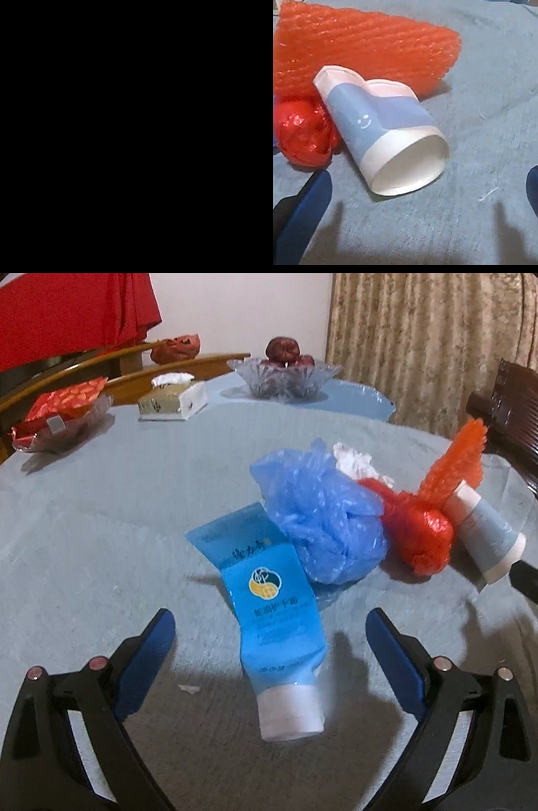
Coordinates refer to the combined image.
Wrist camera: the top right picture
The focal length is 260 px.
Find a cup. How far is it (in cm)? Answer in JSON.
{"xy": [383, 122], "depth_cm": 12.8}
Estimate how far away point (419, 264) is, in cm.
11.9
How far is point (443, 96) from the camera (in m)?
0.224
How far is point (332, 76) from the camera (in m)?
0.148
